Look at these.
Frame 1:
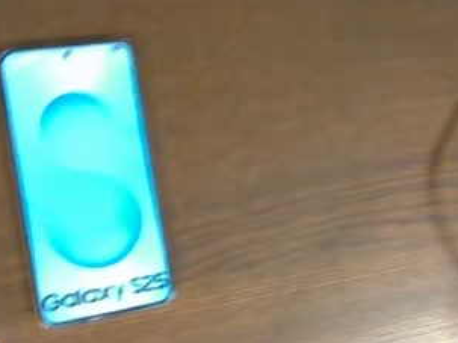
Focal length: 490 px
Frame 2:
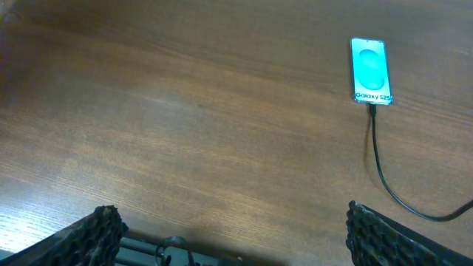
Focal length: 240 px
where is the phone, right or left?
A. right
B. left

A

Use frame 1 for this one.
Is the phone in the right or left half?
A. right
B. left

B

